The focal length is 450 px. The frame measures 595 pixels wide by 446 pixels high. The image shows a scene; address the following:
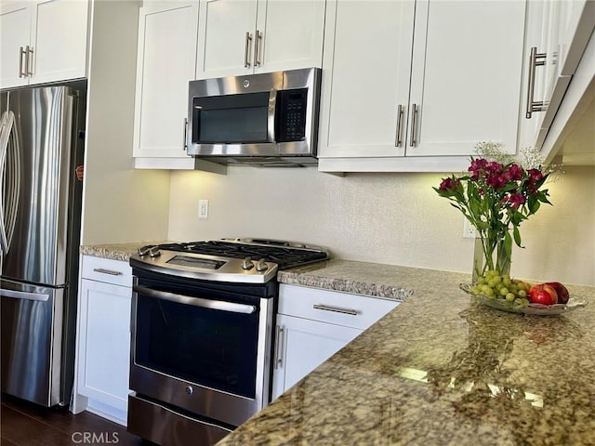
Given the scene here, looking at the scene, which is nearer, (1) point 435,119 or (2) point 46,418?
(1) point 435,119

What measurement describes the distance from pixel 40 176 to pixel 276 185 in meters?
1.27

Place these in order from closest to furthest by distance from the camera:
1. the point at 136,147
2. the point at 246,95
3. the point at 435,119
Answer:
1. the point at 435,119
2. the point at 246,95
3. the point at 136,147

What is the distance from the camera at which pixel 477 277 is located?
1.51m

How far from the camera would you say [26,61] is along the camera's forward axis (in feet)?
8.61

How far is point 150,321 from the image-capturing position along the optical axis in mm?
2084

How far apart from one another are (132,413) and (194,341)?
54 cm

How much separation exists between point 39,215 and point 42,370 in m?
0.84

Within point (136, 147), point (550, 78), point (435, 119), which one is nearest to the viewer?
point (550, 78)

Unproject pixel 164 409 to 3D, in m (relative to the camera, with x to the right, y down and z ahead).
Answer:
(-0.60, 0.84, 2.03)

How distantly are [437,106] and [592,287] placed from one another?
101 cm

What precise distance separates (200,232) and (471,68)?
181cm

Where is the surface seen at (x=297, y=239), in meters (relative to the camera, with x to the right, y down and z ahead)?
(0.00, 0.09, 2.52)

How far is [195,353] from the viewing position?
1.97m

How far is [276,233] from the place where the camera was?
2578mm

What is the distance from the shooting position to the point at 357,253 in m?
2.37

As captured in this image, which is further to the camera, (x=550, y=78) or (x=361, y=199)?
(x=361, y=199)

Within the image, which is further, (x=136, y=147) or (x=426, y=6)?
(x=136, y=147)

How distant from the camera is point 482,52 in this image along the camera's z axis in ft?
5.84

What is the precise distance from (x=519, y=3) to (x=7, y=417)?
3.08m

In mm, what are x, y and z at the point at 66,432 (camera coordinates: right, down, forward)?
(-1153, 1047, 2240)

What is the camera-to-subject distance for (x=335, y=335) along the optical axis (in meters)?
1.76

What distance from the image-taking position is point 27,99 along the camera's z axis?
2.44 metres
